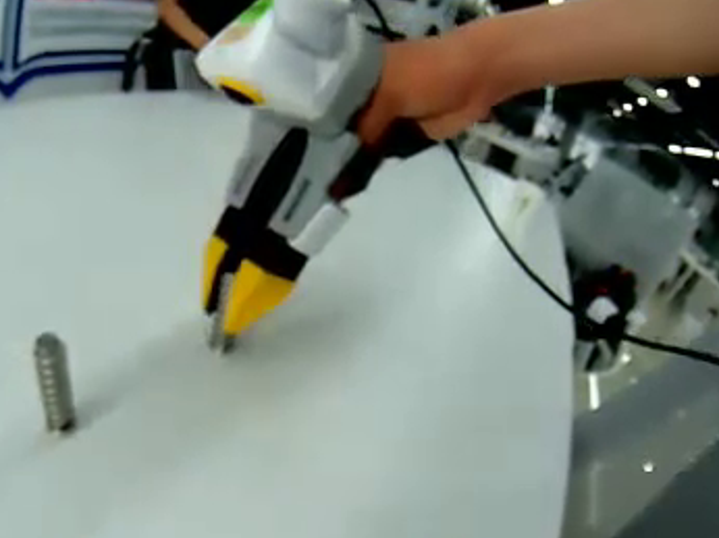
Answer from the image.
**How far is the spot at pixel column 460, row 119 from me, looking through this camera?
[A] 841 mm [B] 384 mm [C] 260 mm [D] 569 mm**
[C] 260 mm

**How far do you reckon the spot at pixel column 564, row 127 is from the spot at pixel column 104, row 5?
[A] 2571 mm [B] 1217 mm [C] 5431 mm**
[C] 5431 mm

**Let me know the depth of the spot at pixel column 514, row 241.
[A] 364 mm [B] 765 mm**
[B] 765 mm

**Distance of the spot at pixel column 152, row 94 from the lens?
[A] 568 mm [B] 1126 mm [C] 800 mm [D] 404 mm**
[B] 1126 mm

